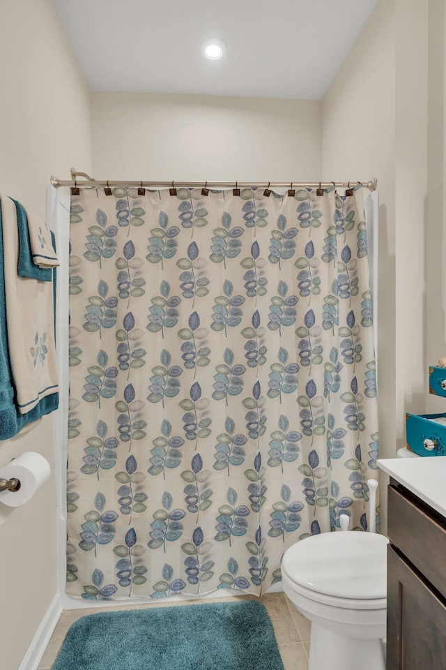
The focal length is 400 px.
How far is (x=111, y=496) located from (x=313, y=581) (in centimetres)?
95

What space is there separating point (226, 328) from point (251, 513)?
0.87 meters

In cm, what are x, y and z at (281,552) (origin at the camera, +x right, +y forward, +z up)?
(28, 190, -103)

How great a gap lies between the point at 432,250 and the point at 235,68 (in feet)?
5.00

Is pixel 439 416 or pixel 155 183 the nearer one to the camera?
pixel 439 416

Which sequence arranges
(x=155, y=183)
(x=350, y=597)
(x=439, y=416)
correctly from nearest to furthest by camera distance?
(x=350, y=597), (x=439, y=416), (x=155, y=183)

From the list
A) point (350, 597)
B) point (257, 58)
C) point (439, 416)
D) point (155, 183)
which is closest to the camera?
point (350, 597)

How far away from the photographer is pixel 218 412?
1.85 metres

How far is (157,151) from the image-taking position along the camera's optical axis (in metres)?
2.52

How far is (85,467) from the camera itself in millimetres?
1800

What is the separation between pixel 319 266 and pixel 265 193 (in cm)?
42

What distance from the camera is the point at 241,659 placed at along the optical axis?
5.09ft

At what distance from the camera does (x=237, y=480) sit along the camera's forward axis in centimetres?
188

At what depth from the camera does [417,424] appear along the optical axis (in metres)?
1.49

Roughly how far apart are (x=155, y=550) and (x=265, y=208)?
1.65m

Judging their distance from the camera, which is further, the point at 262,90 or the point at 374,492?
the point at 262,90

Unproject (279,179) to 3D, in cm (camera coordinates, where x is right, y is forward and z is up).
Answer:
(37, 264, 102)

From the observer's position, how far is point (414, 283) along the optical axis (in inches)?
68.4

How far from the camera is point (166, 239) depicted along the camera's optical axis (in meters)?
1.83

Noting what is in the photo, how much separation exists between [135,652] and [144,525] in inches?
18.1

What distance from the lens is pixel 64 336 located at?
183 cm

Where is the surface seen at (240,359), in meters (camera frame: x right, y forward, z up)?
(0.08, 1.85, -0.11)
